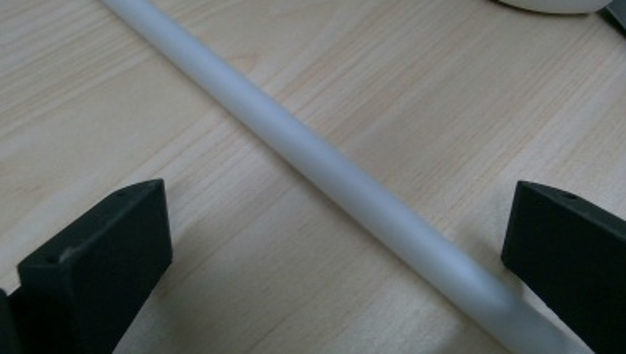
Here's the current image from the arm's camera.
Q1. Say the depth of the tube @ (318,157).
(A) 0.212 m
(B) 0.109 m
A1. B

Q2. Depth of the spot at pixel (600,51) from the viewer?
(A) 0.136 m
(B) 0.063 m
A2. A

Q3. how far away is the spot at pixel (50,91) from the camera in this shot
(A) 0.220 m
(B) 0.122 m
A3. B

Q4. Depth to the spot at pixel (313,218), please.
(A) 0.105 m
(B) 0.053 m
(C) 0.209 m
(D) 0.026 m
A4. A

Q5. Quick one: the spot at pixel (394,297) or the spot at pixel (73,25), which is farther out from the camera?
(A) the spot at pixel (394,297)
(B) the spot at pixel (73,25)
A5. B

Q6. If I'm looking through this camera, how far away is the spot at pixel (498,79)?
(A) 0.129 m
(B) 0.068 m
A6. A

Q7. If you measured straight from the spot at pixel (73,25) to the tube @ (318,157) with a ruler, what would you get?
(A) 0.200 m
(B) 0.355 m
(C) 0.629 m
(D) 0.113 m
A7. D

